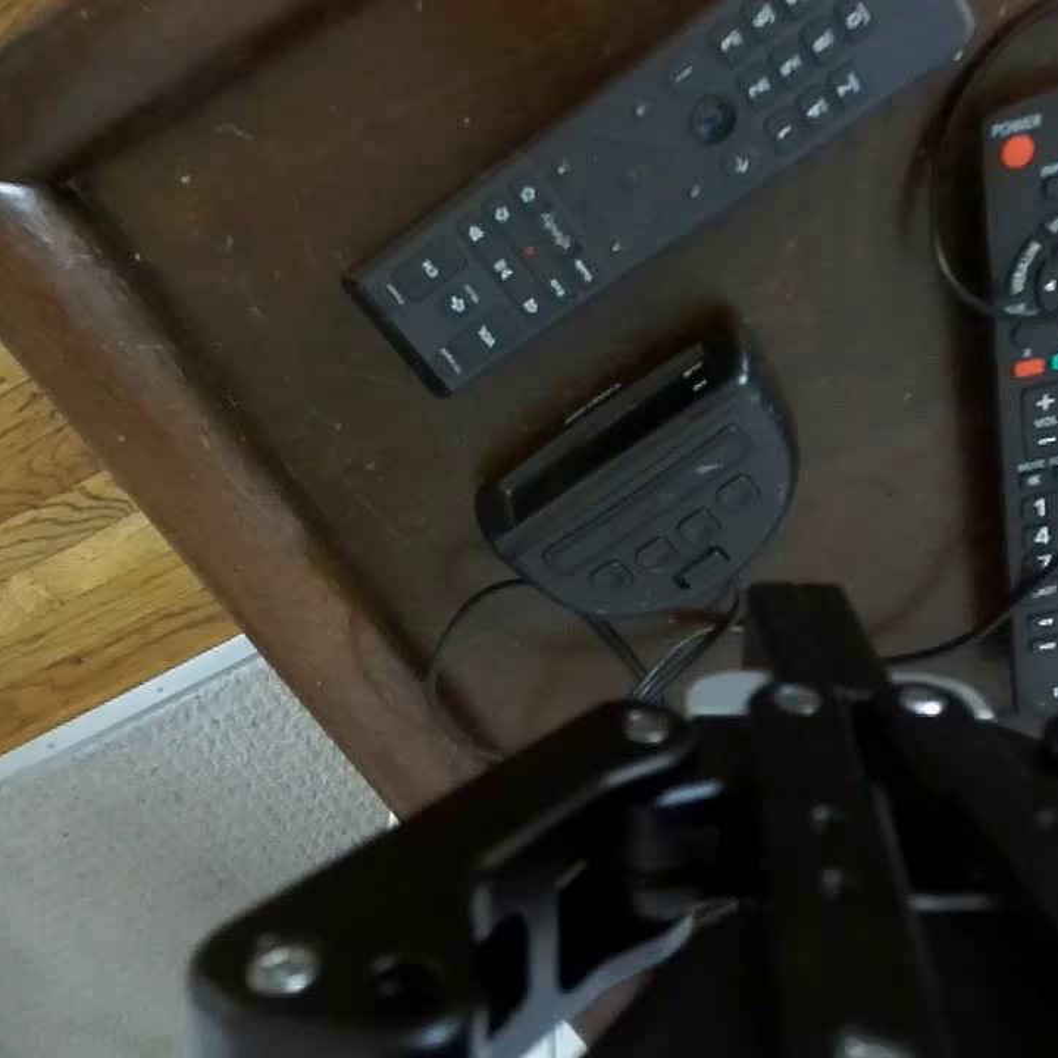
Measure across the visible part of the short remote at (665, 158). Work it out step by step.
True span ≈ 4.3 cm
Edges: (614, 82), (707, 220)
Span in pixels = √((707 - 614)² + (220 - 82)²) = 166 px
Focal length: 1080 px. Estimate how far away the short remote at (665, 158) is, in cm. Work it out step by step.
Depth = focal length × true span / span in pixels = 1080 × 4.3 / 166 = 28.0 cm
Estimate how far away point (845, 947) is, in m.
0.079
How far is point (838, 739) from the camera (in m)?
0.117
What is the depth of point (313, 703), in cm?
35.2
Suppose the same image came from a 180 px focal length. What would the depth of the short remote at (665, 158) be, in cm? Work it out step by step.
Depth = focal length × true span / span in pixels = 180 × 4.3 / 166 = 4.7 cm
